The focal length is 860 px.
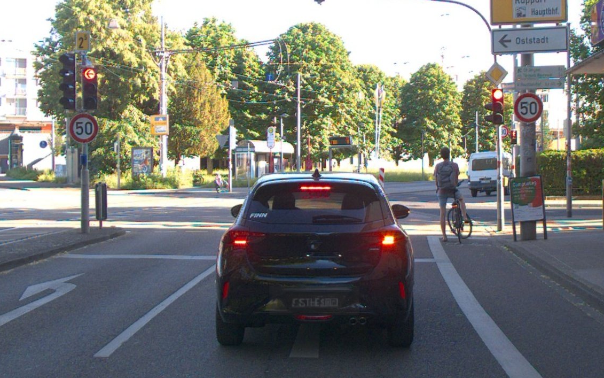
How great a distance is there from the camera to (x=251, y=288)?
23.2 ft

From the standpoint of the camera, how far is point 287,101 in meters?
75.9

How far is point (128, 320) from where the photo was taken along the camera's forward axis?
8587mm

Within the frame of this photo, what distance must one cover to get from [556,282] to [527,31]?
731cm

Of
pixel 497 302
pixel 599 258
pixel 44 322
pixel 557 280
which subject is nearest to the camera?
pixel 44 322

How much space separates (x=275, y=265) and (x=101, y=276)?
5.59 meters

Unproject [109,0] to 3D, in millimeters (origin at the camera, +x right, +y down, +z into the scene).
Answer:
(-12994, -12081, 58717)

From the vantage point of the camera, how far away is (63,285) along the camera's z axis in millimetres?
11051

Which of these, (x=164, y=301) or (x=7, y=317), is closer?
(x=7, y=317)

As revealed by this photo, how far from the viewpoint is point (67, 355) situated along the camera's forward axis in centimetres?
703

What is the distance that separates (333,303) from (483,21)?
1188 centimetres

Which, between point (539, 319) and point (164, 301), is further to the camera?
point (164, 301)

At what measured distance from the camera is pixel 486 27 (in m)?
17.5

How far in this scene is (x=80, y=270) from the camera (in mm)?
12714

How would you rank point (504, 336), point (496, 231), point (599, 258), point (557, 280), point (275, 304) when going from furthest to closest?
1. point (496, 231)
2. point (599, 258)
3. point (557, 280)
4. point (504, 336)
5. point (275, 304)

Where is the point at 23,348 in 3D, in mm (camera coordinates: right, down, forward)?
(-2319, 1263, 7353)

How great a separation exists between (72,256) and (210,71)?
59811 mm

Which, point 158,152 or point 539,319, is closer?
point 539,319

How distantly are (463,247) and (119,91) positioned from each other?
153ft

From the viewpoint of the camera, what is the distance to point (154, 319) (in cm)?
865

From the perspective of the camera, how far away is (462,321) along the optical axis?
28.2 ft

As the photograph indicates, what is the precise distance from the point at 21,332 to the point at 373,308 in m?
3.30

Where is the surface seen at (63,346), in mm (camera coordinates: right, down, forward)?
(-2002, 1261, 7393)
